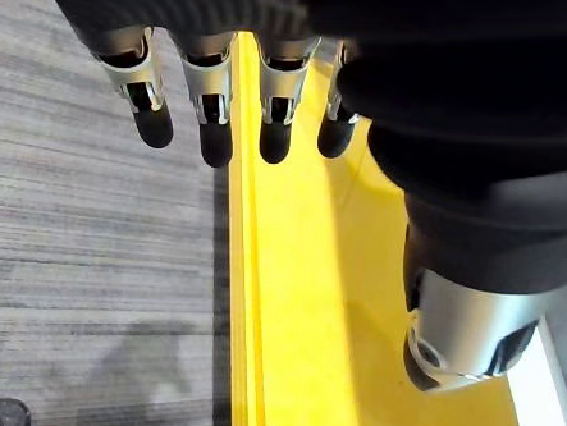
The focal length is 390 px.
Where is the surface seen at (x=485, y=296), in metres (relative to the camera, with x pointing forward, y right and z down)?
(0.077, 0.040, 0.017)

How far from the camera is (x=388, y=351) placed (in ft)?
1.606

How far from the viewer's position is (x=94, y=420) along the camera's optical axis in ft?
1.717

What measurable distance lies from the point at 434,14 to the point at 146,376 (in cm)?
61.6

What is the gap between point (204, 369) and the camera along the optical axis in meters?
0.602

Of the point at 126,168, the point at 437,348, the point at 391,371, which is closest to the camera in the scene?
the point at 437,348

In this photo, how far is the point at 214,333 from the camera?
62.6 centimetres

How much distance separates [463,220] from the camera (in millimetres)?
61

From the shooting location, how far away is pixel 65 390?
520 millimetres

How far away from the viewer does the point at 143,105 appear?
0.153m

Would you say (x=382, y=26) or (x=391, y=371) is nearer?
(x=382, y=26)

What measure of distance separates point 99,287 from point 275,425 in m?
0.334

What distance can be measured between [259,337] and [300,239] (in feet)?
0.430

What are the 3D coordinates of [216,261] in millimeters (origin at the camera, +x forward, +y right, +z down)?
(668, -115, 84)

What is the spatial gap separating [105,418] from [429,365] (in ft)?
1.777

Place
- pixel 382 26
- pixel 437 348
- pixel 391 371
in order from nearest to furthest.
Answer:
pixel 382 26 → pixel 437 348 → pixel 391 371

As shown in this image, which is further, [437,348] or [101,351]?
[101,351]

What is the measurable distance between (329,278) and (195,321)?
250 millimetres

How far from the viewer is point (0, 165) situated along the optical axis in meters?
0.576

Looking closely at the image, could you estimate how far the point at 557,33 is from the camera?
4.4 cm

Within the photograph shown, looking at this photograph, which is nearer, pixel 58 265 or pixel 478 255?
pixel 478 255

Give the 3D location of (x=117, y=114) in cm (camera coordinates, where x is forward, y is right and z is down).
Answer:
(67.8, -28.8, -17.0)

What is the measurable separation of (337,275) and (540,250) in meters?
0.445
